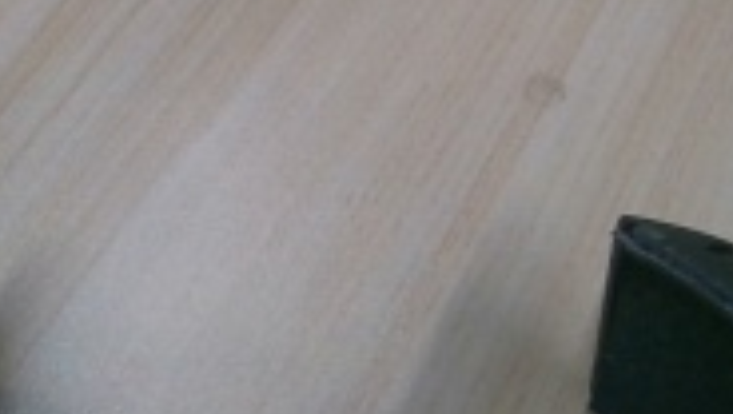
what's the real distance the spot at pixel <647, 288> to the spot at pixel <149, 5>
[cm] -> 8.3 centimeters
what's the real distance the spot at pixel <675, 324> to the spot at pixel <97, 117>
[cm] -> 7.8 centimeters
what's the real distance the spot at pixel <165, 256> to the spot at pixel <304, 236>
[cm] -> 1.9 centimeters
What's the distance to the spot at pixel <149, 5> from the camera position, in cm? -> 13.0 centimeters
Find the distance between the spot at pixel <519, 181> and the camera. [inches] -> 4.9 inches
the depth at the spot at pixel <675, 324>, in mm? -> 81 millimeters
